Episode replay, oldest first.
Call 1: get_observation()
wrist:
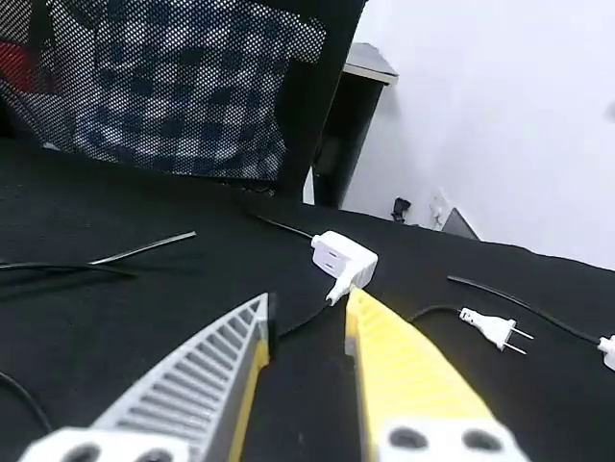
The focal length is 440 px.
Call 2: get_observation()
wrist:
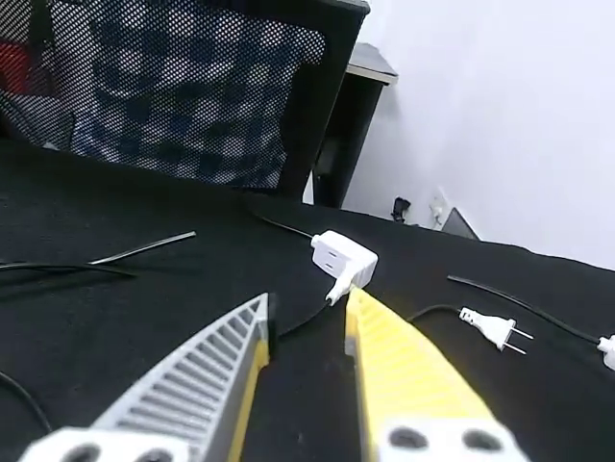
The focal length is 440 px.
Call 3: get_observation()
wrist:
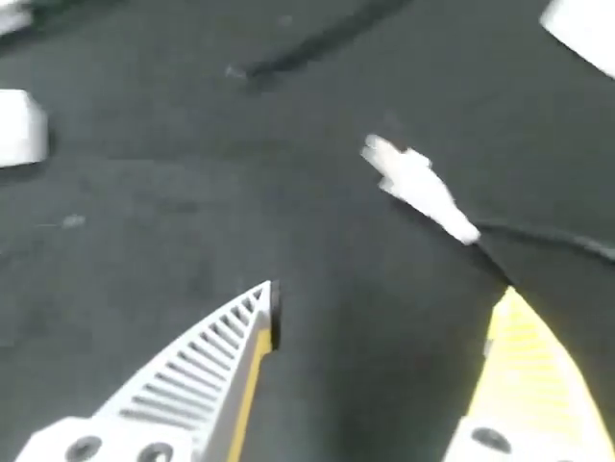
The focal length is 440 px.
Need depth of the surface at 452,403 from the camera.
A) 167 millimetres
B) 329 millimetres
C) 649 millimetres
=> A)
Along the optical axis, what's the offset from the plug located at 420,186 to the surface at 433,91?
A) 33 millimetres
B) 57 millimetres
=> A)
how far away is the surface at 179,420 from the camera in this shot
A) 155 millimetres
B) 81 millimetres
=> B)
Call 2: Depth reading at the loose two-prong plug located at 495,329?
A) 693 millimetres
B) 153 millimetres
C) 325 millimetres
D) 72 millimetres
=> C)
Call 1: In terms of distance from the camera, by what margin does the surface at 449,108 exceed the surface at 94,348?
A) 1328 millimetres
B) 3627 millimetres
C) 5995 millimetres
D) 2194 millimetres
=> A)
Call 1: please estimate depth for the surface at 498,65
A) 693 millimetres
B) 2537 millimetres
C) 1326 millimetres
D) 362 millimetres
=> C)
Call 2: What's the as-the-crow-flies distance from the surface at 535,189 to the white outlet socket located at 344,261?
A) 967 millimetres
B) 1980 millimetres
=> A)
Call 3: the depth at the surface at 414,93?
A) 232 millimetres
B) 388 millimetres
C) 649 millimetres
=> A)
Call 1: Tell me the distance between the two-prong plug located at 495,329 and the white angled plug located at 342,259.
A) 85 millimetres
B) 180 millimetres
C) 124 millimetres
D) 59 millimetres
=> C)
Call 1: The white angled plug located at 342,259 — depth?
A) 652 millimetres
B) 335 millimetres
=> B)
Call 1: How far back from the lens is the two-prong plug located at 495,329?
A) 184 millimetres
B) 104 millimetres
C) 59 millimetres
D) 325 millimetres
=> D)
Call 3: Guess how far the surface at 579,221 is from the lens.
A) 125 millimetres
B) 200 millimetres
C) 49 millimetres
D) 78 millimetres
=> B)
